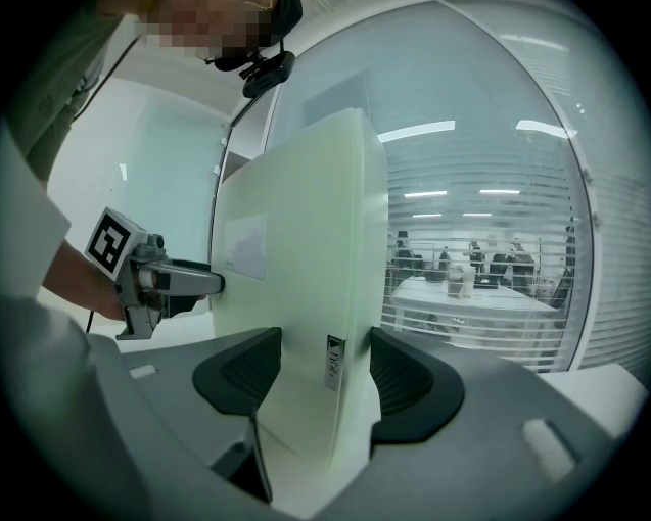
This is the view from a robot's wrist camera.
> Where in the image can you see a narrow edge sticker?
[334, 364]
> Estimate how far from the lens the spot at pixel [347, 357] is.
75 mm
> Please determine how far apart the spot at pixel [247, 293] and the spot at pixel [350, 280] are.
89 mm
